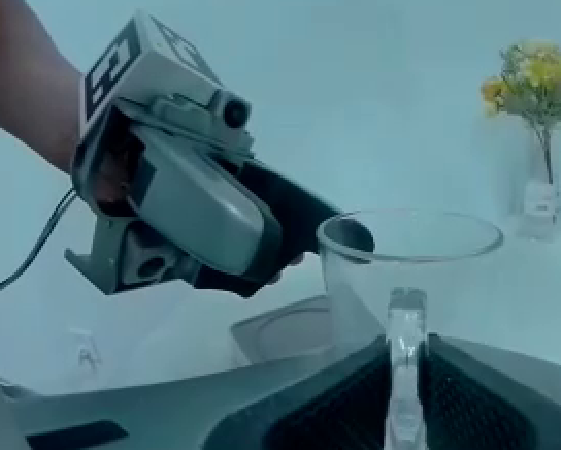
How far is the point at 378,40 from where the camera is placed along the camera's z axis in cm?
52.5

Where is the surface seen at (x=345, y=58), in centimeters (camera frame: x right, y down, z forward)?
(10.9, -32.4, 55.2)

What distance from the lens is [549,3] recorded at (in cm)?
38.8

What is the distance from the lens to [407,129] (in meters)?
0.559

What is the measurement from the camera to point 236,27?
591mm

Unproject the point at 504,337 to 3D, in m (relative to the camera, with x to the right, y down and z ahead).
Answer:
(0.180, 0.106, 0.215)

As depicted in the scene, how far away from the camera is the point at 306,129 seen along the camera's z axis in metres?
0.611

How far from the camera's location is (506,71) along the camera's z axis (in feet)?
1.105

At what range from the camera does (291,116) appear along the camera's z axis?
2.007 feet

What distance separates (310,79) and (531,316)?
0.552m

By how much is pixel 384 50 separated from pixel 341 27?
0.099 m

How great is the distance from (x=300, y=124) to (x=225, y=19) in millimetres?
274

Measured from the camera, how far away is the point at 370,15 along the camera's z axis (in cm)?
51.5

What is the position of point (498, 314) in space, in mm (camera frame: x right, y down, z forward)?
(198, 96, 246)

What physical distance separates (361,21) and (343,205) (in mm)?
378

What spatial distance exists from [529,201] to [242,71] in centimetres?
59.3

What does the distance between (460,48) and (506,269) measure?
0.456 metres

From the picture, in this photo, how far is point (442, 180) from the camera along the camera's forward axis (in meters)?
0.570
